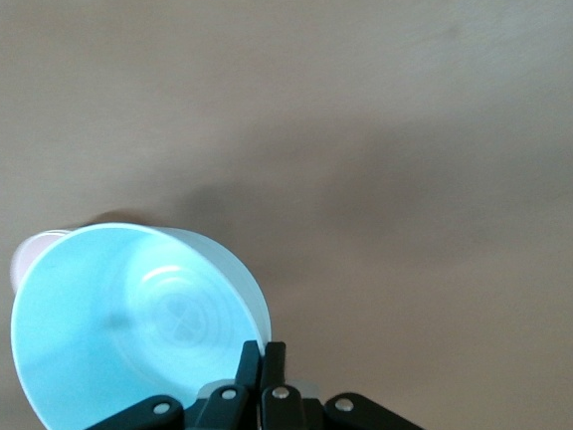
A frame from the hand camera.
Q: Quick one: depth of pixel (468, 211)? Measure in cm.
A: 32.2 cm
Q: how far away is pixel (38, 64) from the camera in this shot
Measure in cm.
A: 36.7 cm
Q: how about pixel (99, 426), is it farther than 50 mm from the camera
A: Yep
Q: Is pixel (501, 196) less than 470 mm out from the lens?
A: Yep
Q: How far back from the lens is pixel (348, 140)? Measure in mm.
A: 326 mm
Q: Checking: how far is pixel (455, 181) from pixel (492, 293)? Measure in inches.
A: 4.3 in
